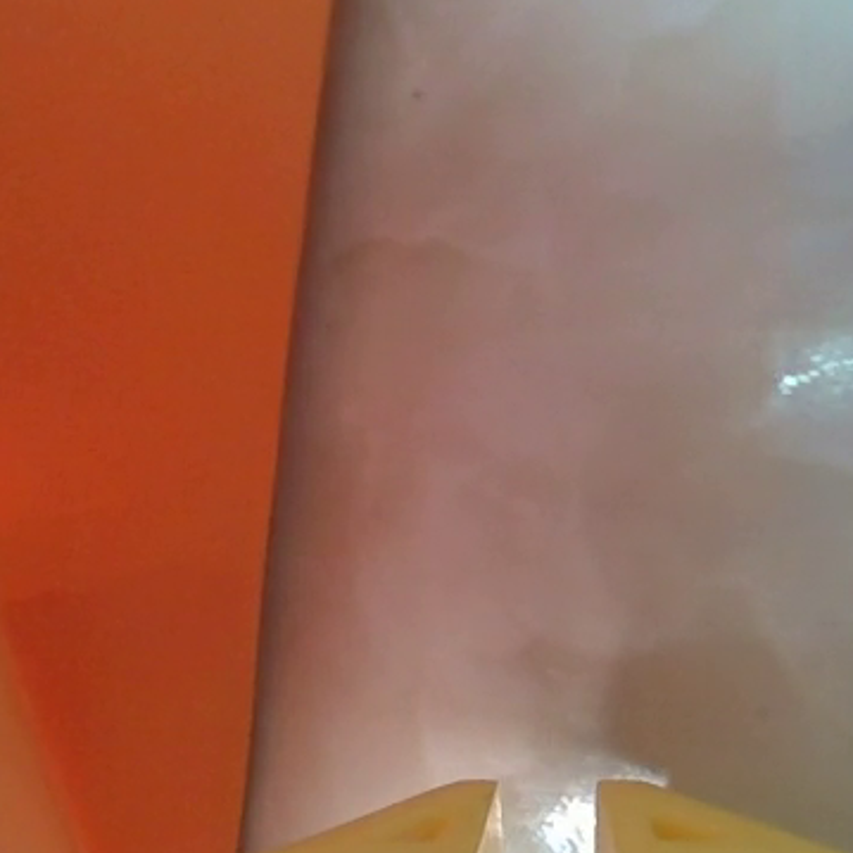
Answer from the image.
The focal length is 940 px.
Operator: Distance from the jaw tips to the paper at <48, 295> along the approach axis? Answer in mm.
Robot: 44 millimeters in the pointing direction.
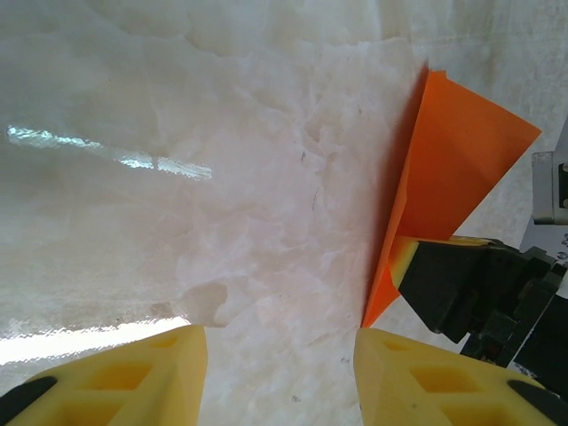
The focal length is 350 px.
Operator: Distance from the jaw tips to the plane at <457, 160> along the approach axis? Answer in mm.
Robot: 168 millimeters in the pointing direction.
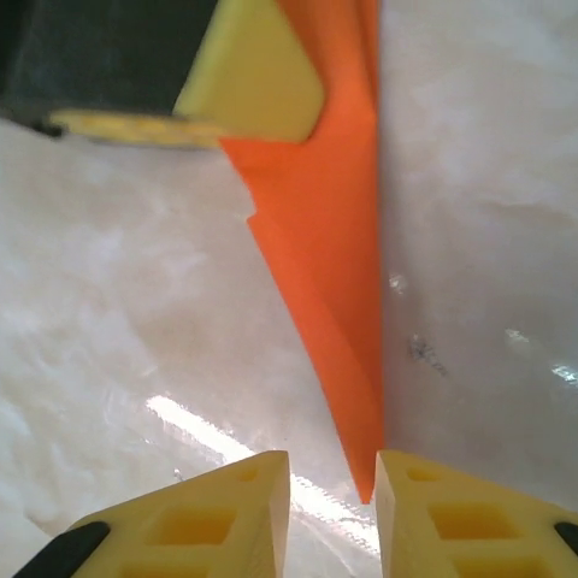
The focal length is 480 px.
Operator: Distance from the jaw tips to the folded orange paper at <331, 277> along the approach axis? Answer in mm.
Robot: 53 millimeters in the pointing direction.
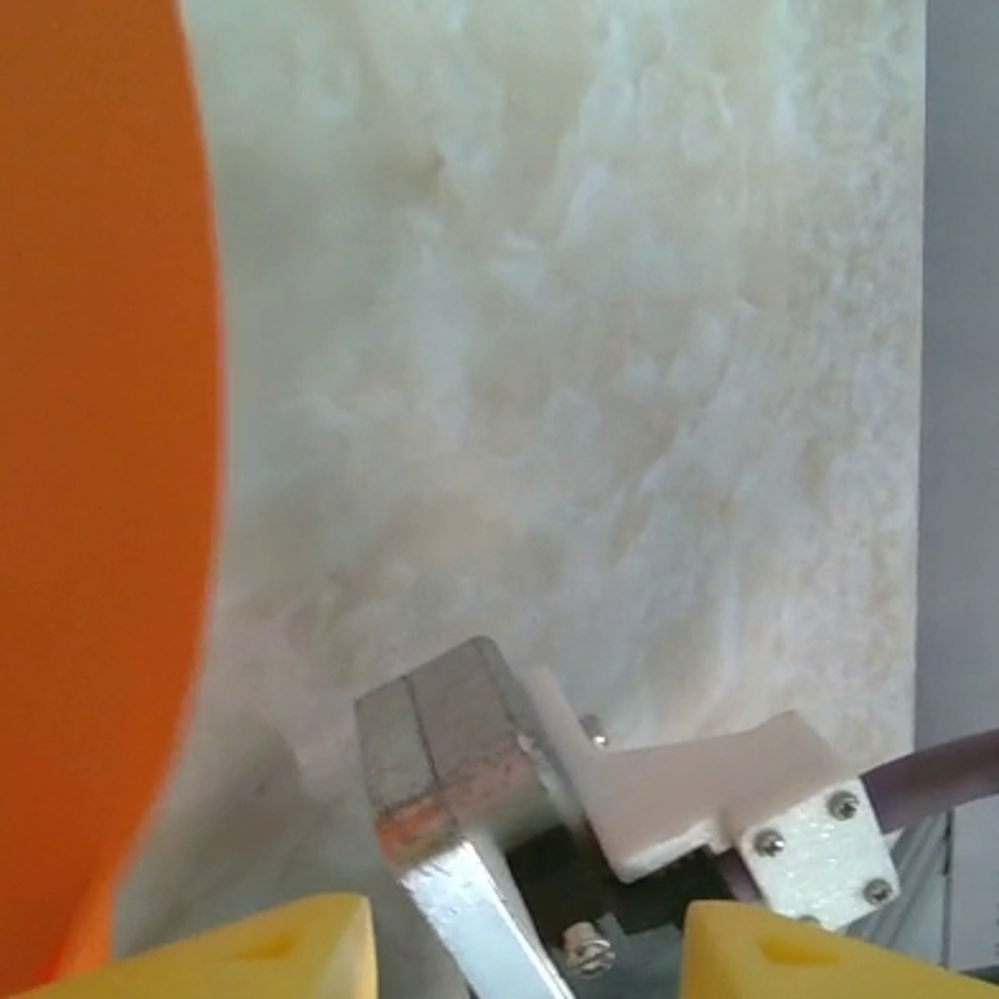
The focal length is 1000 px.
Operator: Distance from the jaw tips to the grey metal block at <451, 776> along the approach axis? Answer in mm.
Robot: 25 millimeters in the pointing direction.
